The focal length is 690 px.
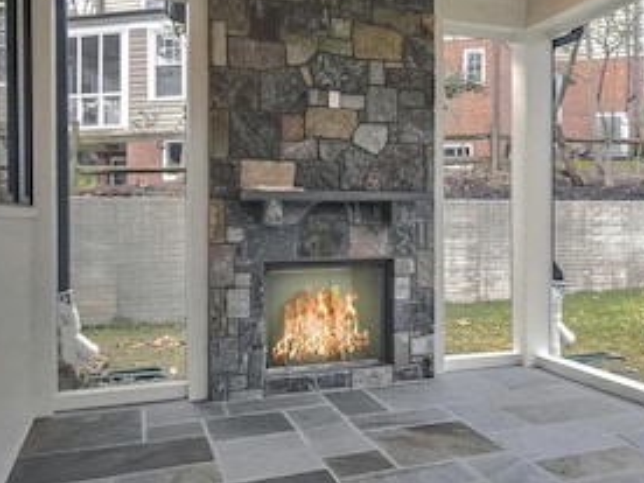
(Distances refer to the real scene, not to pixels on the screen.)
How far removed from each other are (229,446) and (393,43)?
8.84 ft

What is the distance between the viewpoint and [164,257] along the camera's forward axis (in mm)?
4496

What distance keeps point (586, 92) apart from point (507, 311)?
5.58 feet

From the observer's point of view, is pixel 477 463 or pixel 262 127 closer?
pixel 477 463

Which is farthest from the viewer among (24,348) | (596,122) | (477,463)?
(596,122)

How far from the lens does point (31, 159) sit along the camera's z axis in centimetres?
409

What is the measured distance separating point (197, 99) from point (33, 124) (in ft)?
2.83

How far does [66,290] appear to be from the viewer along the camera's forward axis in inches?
174

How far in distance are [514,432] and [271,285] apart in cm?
183

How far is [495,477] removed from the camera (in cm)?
291

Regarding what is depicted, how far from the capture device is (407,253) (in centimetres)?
464

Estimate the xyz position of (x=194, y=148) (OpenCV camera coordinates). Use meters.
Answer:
(-0.72, -0.56, 4.33)

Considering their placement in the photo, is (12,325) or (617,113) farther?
(617,113)

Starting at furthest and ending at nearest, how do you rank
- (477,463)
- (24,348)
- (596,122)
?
(596,122), (24,348), (477,463)

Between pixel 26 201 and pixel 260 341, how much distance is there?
148 cm

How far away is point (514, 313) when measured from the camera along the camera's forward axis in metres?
4.99

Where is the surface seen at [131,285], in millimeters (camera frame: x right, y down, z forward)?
(-1115, 267, 4525)

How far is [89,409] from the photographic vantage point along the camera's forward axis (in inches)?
171

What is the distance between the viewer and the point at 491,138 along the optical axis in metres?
5.01

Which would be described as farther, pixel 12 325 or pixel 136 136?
pixel 136 136

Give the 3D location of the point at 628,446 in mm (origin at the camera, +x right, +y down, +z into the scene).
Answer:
(1495, 1004, 3163)

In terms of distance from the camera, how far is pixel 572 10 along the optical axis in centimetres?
433

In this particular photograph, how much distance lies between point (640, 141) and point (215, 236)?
272 cm
